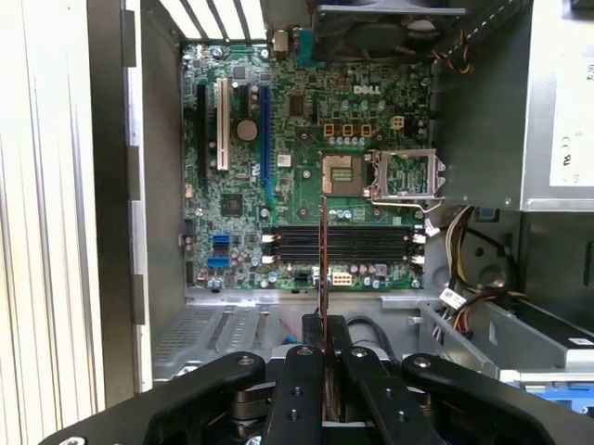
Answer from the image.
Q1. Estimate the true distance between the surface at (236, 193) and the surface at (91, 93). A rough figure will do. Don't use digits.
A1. Eighteen centimetres.

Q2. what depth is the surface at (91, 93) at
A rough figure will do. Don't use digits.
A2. Twenty-one centimetres.

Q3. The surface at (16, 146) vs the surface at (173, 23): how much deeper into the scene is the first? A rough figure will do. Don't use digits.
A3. Six centimetres.

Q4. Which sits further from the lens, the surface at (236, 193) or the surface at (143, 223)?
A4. The surface at (236, 193).

